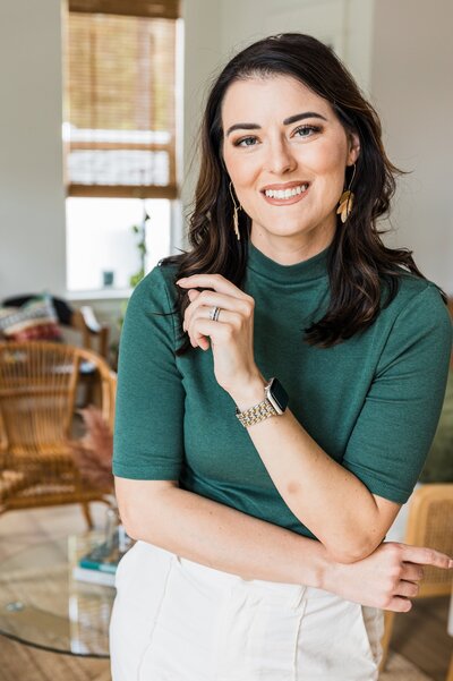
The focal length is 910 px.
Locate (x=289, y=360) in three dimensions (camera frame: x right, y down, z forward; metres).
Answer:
(0.09, 0.03, 1.29)

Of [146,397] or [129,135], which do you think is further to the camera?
[129,135]

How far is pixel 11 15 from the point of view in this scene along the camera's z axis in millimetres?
6125

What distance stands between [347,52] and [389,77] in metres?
0.32

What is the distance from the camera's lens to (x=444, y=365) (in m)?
1.26

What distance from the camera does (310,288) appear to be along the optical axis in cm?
132

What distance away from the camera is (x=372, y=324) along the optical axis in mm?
1268

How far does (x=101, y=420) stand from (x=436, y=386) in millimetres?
1461

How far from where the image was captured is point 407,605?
1268mm

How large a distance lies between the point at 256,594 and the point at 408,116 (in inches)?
186

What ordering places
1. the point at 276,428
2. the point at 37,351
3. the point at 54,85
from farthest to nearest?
the point at 54,85
the point at 37,351
the point at 276,428

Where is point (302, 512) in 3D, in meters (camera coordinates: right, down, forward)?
(0.10, 0.22, 1.18)

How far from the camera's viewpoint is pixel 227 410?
1.26 meters

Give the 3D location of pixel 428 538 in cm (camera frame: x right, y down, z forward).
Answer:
(64, 62, 287)

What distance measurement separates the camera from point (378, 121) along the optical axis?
1322 millimetres

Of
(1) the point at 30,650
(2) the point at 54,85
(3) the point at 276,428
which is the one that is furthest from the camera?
(2) the point at 54,85

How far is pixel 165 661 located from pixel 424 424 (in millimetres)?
487

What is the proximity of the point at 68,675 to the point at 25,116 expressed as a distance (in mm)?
4288

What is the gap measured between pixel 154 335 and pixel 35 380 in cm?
271

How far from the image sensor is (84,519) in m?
4.32

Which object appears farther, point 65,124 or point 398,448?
point 65,124

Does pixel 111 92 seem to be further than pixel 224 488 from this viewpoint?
Yes

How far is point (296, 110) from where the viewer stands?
121cm
